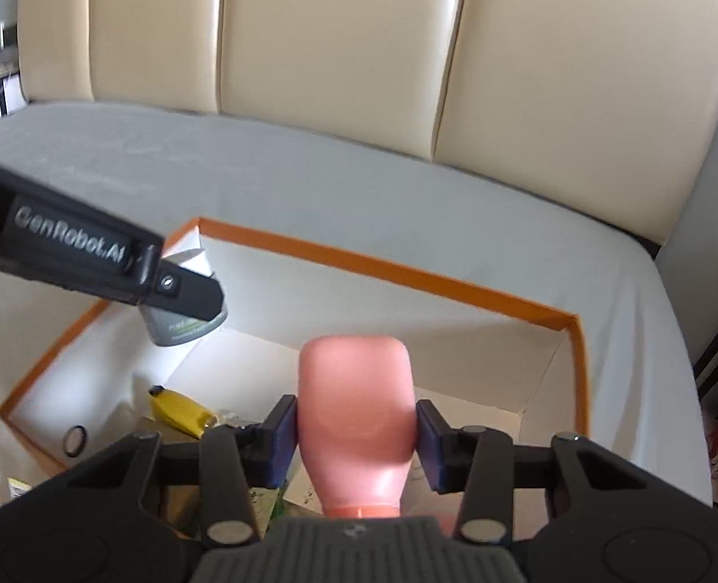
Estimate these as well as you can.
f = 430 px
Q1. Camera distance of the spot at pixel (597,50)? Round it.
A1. ~0.51 m

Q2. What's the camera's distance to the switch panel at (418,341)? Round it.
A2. switch panel not visible

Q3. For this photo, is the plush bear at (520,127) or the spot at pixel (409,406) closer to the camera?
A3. no plush bear visible

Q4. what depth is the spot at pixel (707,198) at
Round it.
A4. ~0.61 m

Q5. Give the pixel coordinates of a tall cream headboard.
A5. (343,44)

